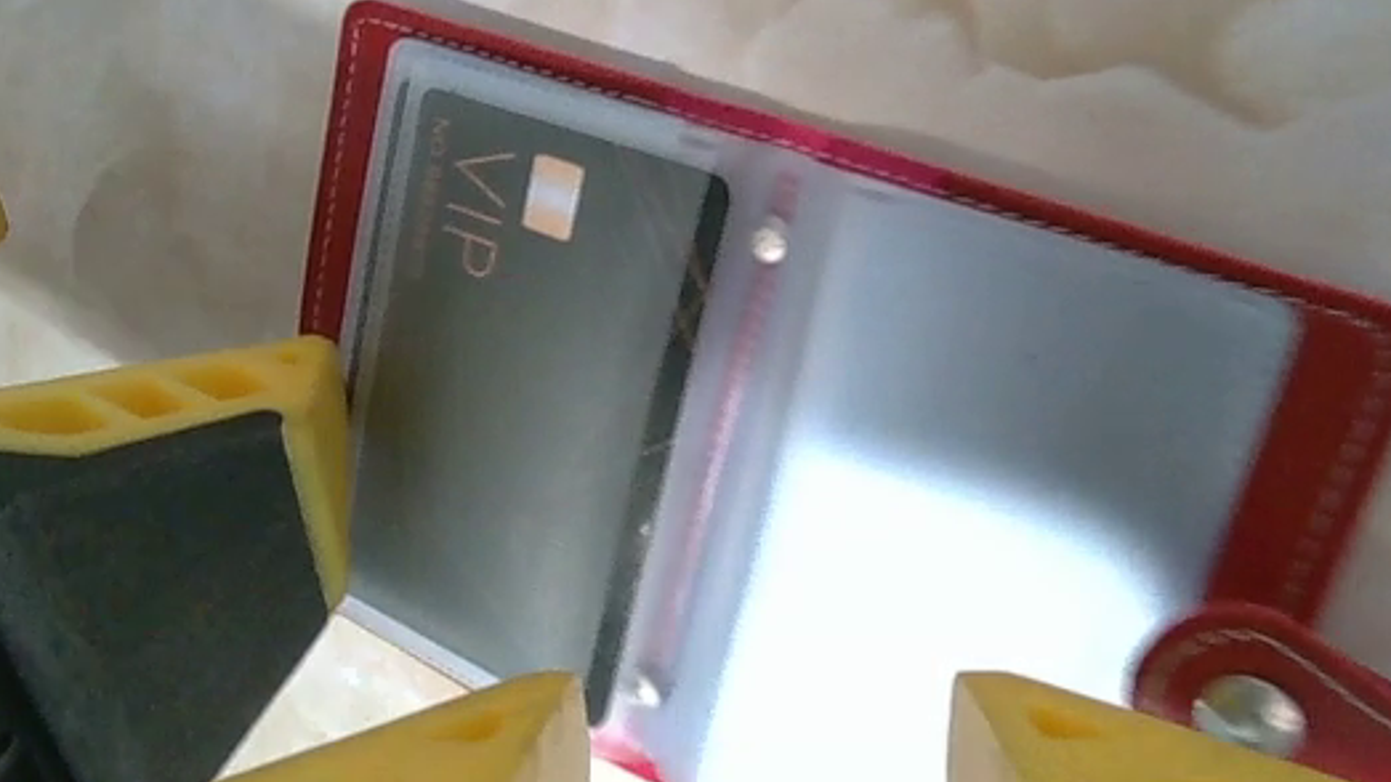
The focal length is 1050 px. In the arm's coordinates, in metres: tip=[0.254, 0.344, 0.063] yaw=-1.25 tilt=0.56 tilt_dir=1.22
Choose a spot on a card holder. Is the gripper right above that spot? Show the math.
Card holder: pixel (1027, 450)
Going straight down, the gripper lands at: (942, 548)
Error right in the picture ≈ 0.011 m
Error up in the picture ≈ 0.014 m
Picture right, in the arm's axes = (cos(yaw), sin(yaw)) = (cos(-1.25), sin(-1.25)) = (0.315, -0.949)
Picture up, in the arm's axes = (-sin(yaw), cos(yaw)) = (0.949, 0.315)
Move = error right × picture right + error up × picture up = 0.011 × (0.315, -0.949) + 0.014 × (0.949, 0.315) = (0.017, -0.006) m
Target = tip + move = (0.254, 0.344) + (0.017, -0.006) = (0.271, 0.338) m
Length of the move = √(0.017² + (-0.006)²) = 0.018 m
Lined up (within 0.02 m)? 0.018 < 0.02, so yes
